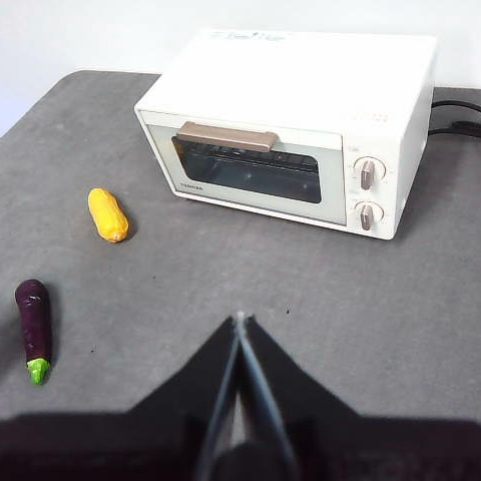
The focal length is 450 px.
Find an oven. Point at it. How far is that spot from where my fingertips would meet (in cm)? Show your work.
Where the fingertips would meet: at (243, 326), depth: about 13.4 cm
Oven: at (292, 125), depth: about 53.3 cm
Forward = object depth - fingertip depth = 53.3 - 13.4 = 39.9 cm
Right of the fingertips: about 5.7 cm
Down from the fingertips: about -16.0 cm
Total distance = sqrt(forward^2 + right^2 + down^2) = sqrt(39.9^2 + 5.7^2 + (-16.0)^2) = 43.4 cm
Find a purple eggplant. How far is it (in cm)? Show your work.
Position in the image: (34, 313)
Edge pixels: (29, 280), (45, 376)
Size in pixels = sqrt((45 - 29)^2 + (376 - 280)^2) = 97 px
Actual size: about 14.8 cm
Distance from the camera = focal length * actual size / size in pixels = 450 * 14.8 / 97 = 68.7 cm
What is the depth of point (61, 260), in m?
0.747
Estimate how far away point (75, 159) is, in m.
0.914
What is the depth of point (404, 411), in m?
0.504
